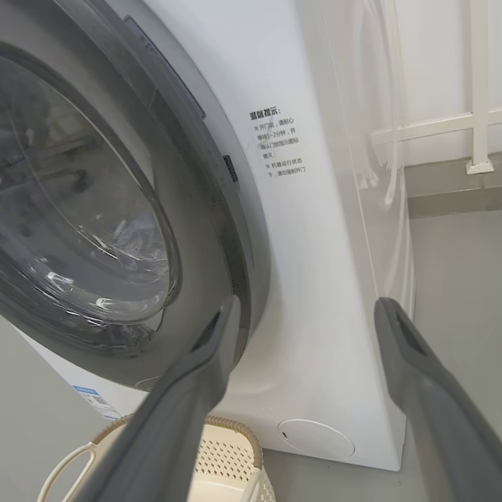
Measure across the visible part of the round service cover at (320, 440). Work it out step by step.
Actual span: about 9.9 cm
Edge pixels: (279, 432), (354, 447)
Apparent span = sqrt((354 - 279)^2 + (447 - 432)^2) = 76 px
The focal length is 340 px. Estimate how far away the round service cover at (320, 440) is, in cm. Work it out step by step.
Distance from the camera = focal length * actual span / apparent span = 340 * 9.9 / 76 = 44.3 cm
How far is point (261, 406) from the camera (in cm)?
42.6
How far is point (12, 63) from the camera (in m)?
0.24
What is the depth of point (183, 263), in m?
0.26
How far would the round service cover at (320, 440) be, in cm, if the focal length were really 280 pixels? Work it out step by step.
Distance from the camera = focal length * actual span / apparent span = 280 * 9.9 / 76 = 36.5 cm
